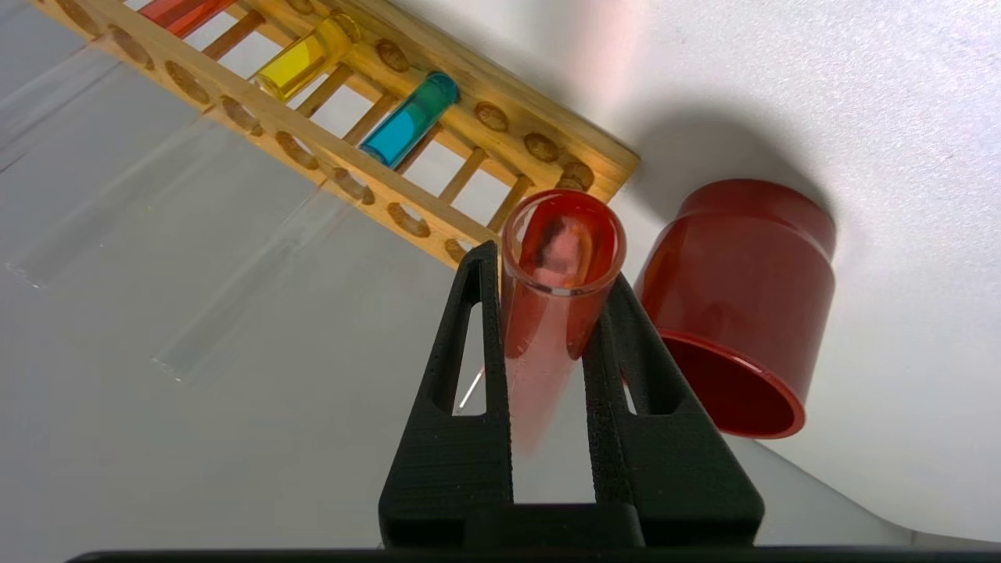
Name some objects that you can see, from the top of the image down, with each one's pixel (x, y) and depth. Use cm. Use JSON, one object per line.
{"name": "test tube with yellow liquid", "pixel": [312, 55], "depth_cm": 23.8}
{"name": "wooden test tube rack", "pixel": [501, 127], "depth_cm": 26.0}
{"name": "test tube with blue liquid", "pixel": [404, 127], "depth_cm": 23.4}
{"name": "red cup", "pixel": [739, 288], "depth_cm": 18.8}

